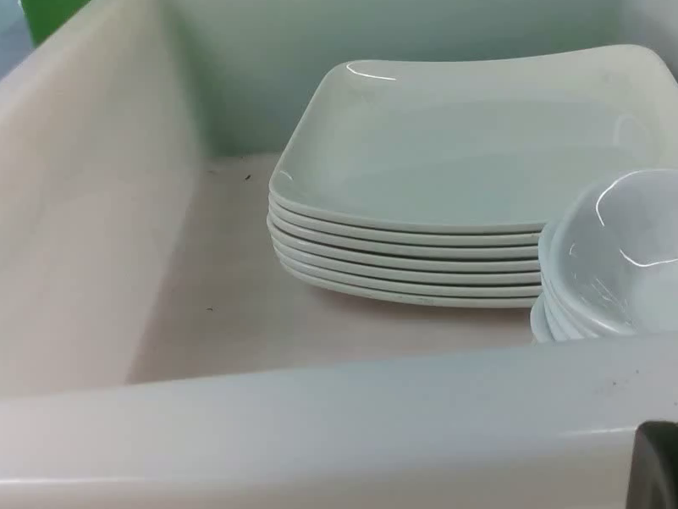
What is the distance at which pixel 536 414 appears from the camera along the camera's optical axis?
5.31 inches

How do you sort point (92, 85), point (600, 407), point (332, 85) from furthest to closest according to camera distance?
point (332, 85) → point (92, 85) → point (600, 407)

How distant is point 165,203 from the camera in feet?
1.624

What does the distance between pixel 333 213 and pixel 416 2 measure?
265 mm

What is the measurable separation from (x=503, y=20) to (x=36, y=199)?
37.7cm

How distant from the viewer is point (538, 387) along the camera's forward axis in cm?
14.0

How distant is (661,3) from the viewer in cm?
50.5

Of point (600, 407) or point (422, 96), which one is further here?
point (422, 96)

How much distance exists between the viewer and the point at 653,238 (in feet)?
0.888

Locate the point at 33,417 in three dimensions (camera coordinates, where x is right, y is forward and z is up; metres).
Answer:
(-0.059, 0.154, -0.032)

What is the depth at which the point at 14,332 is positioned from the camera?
0.988ft

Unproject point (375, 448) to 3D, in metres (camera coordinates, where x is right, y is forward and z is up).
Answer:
(0.006, 0.136, -0.035)

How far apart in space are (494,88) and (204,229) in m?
0.213

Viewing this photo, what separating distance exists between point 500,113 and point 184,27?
0.252m

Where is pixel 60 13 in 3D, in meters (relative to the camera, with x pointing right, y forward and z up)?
(-0.207, 0.603, 0.180)

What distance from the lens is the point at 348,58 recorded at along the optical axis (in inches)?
23.19

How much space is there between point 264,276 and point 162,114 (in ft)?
0.472

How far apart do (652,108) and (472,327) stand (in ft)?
0.570

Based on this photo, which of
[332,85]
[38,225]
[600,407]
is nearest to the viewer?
[600,407]

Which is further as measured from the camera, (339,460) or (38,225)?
(38,225)

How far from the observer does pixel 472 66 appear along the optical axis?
0.529m

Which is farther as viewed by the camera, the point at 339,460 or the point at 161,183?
the point at 161,183

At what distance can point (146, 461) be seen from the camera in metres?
0.140
